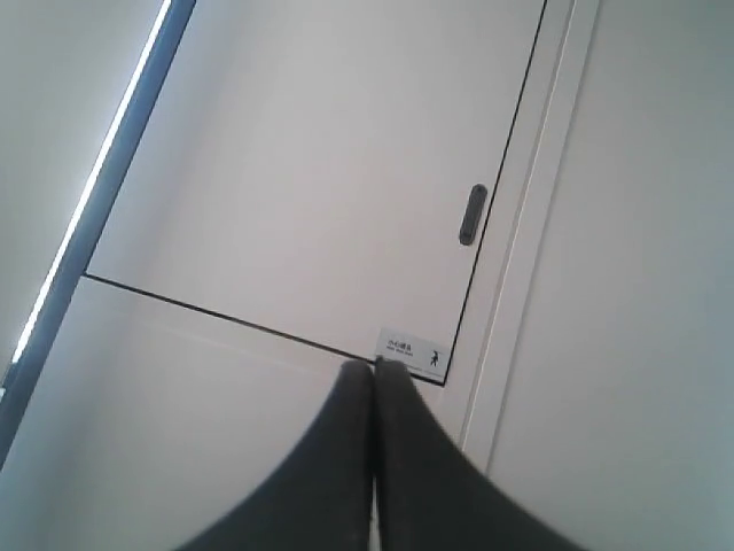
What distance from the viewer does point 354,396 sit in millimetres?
101

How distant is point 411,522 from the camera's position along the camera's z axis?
0.213 feet

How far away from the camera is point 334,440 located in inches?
3.31

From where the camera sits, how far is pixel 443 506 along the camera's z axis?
67 millimetres

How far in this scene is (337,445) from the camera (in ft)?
0.271

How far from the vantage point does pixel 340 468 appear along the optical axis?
0.076m

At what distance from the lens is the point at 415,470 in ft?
0.253
